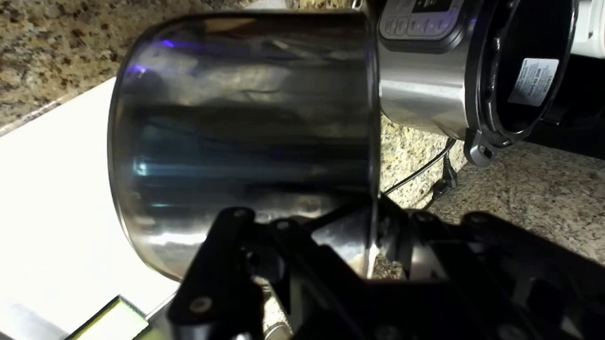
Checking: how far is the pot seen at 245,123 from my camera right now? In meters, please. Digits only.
0.143

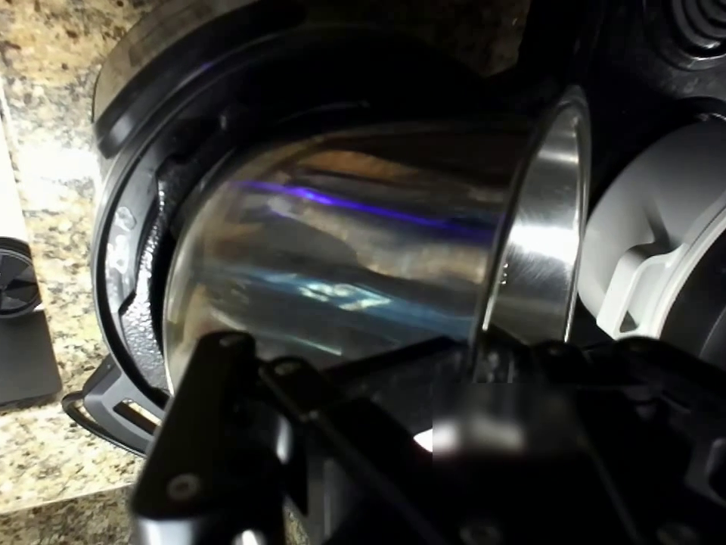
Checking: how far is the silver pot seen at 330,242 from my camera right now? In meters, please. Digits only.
0.159

